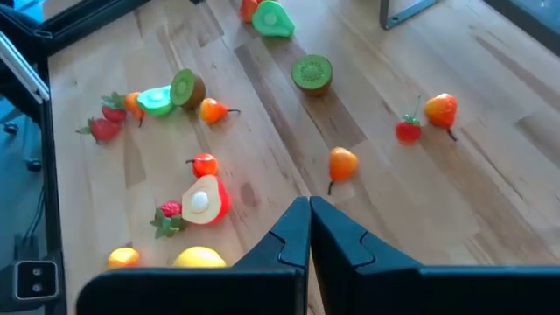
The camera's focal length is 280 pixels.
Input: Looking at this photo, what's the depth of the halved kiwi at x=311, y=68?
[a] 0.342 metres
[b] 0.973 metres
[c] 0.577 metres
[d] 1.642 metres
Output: [a] 0.342 metres
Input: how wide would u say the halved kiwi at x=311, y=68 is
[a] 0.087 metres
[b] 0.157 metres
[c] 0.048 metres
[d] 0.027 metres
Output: [c] 0.048 metres
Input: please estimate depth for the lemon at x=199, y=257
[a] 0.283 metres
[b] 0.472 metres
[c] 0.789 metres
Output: [a] 0.283 metres
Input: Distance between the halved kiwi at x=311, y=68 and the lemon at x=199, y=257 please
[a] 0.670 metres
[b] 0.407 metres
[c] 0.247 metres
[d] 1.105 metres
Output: [c] 0.247 metres
